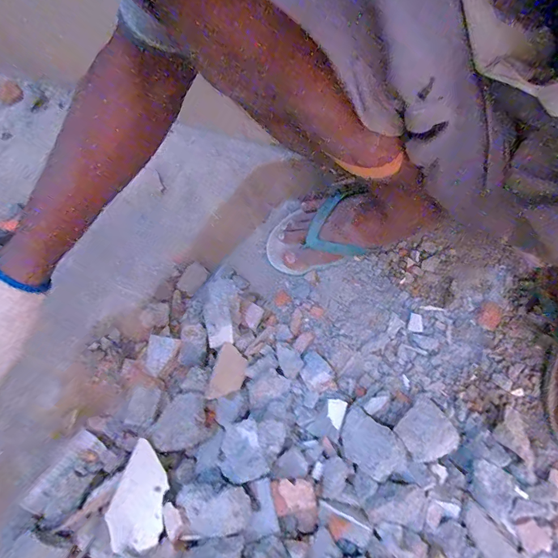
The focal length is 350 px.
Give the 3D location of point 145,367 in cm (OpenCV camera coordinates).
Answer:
(-16.6, 11.3, 47.1)

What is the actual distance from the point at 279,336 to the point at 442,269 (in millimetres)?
261

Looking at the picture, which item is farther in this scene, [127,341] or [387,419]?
[127,341]

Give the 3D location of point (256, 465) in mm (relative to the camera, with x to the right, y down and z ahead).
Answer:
(-20, 189, 367)

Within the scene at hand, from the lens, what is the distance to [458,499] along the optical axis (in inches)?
13.93

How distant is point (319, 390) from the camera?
1.443 feet

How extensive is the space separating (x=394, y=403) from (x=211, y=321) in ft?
0.84

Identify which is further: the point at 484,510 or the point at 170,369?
the point at 170,369

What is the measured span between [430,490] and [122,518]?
1.020 feet

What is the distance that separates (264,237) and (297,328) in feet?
0.54

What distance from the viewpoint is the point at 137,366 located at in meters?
0.47

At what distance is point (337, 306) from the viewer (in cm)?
49.7

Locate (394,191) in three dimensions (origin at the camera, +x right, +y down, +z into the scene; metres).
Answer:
(0.181, -0.135, 0.529)

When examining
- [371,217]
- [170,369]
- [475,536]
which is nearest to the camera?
[475,536]

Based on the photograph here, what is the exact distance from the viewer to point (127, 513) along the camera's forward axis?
369 millimetres

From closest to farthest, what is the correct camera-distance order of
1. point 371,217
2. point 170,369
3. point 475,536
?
point 475,536
point 170,369
point 371,217

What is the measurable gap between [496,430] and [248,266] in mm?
386

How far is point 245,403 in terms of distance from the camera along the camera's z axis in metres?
0.43

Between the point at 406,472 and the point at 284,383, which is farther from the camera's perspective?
the point at 284,383

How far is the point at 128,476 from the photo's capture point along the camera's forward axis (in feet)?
1.27

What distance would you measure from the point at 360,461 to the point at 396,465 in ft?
0.13

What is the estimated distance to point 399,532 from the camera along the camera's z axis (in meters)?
0.34

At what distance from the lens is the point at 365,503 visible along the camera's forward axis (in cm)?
35.9
